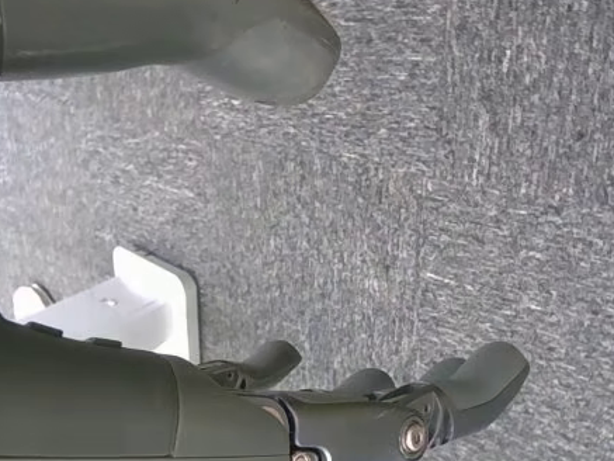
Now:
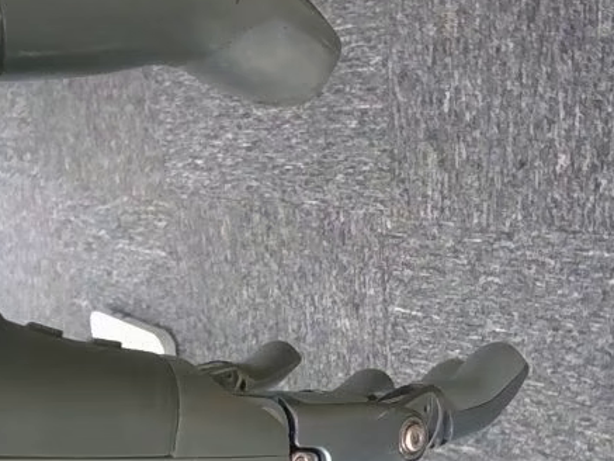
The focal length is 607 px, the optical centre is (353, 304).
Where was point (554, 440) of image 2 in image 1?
[578, 425]
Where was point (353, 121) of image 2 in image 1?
[402, 73]
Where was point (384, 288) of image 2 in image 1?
[417, 252]
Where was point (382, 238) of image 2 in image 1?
[421, 200]
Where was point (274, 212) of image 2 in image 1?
[310, 163]
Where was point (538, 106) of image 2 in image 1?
[607, 74]
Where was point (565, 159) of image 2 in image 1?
out of view
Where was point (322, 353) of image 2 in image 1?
[346, 312]
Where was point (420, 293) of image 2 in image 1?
[456, 261]
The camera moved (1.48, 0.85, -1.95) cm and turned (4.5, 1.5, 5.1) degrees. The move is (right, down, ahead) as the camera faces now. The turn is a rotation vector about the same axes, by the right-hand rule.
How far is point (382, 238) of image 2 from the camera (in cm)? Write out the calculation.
Same point in image 1: (421, 200)
Lens distortion: small
With the camera's turn undone = (421, 200) rotated by (-4.5, -1.5, -5.1) degrees = (397, 244)
Parallax in x = 397 - 382 = 15 px
Pixels from centre = 397 - 353 = 44 px
Depth = (focal length * move right - pixels from centre * move ahead) / parallax = (607 * 1.48 - 44 * (-1.95)) / 15 = (898.36 - (-85.8)) / 15 = 984.16 / 15 = 65.6 cm
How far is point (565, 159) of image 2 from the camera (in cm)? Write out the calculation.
Same point in image 1: out of view, so can't triangulate
Depth ≈ 50.7 cm
